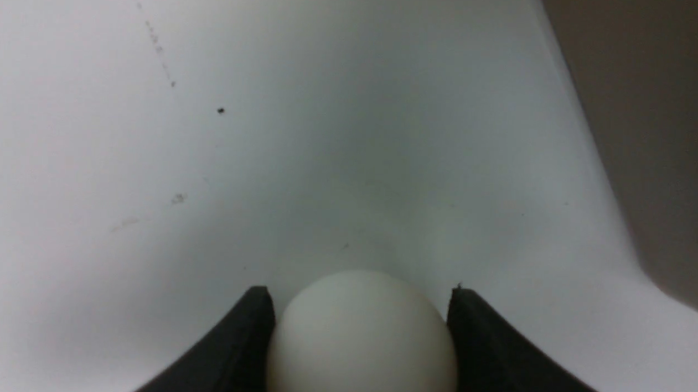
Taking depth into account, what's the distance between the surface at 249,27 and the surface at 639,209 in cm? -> Straight line: 11.3 cm.
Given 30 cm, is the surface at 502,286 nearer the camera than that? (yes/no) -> yes
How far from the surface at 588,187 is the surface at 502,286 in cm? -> That's roughly 3.9 cm.
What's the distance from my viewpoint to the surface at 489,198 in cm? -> About 14.0 cm.
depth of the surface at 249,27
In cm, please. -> Maybe 13.3 cm.
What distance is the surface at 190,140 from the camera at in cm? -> The surface at 190,140 sits about 12.8 cm away.
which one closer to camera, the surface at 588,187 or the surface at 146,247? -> The nearer one is the surface at 146,247.
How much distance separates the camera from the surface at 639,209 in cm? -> That's 13.1 cm.
